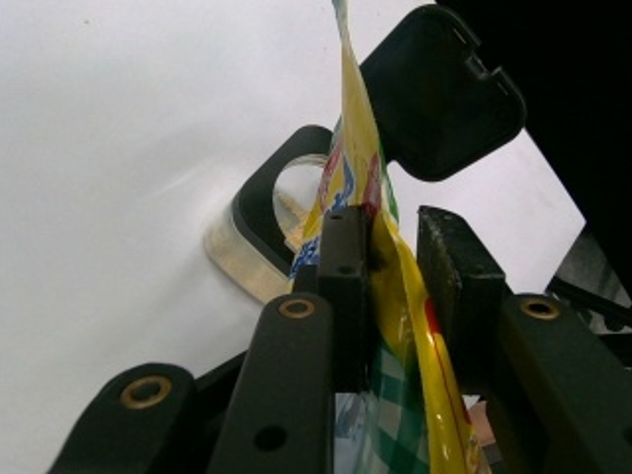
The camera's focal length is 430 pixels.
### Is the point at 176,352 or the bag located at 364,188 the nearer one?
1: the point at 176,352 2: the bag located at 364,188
2

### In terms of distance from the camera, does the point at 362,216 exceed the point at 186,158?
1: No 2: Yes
1

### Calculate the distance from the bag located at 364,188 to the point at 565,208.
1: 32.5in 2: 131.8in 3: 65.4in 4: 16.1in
4

